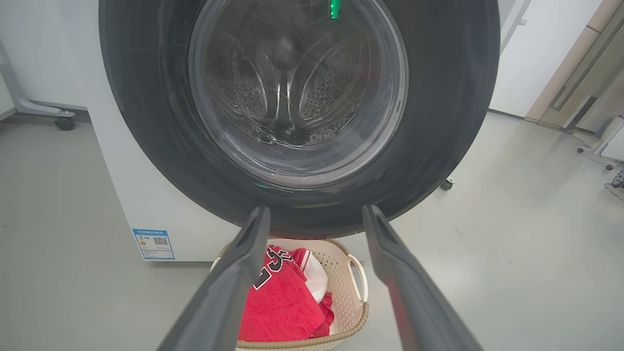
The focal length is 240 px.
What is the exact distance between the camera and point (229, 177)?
40.5cm

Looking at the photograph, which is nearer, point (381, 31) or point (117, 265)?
point (381, 31)

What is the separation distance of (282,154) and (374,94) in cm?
18.8

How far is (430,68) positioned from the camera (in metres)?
0.314

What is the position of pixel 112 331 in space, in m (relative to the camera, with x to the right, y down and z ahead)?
(-0.355, 0.258, 0.399)

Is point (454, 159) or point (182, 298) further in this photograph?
point (182, 298)

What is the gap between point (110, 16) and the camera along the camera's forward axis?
0.231m

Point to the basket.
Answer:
[358,293]

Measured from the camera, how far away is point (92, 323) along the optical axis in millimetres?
395

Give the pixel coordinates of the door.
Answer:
(438, 97)

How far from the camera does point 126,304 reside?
437 millimetres

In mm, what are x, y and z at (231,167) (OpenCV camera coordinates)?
(-138, -32, 400)

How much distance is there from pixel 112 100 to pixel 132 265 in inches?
13.85

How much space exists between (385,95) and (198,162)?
12.45 inches

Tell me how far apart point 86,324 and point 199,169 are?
1.125 feet

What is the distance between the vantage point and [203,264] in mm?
552

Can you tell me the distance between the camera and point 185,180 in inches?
15.32

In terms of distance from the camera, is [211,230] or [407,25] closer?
[407,25]

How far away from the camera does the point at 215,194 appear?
0.410 m
